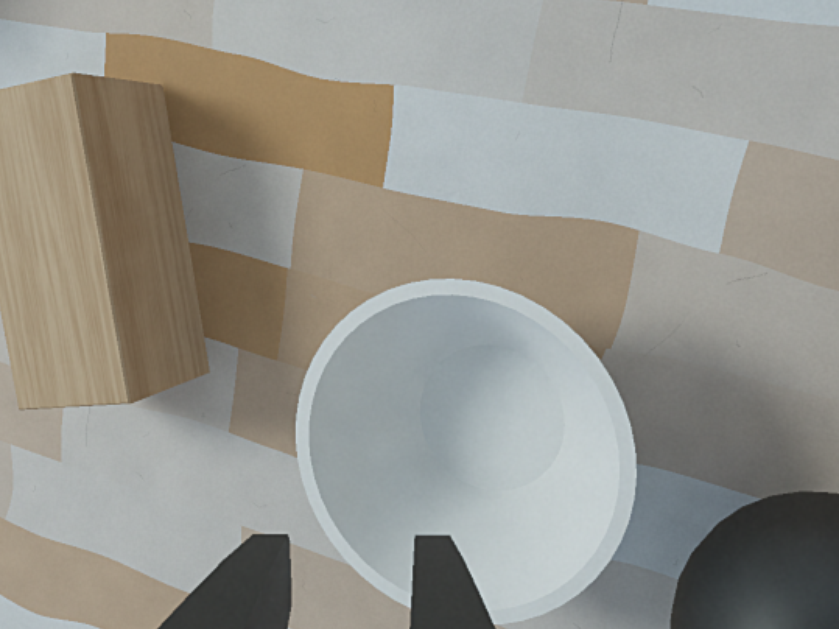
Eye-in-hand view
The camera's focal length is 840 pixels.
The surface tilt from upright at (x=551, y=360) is 33 deg.
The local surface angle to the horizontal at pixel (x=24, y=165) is 0 deg.
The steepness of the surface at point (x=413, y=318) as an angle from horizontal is 61 deg.
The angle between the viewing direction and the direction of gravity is 23 deg.
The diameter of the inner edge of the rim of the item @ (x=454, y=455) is 3 inches.
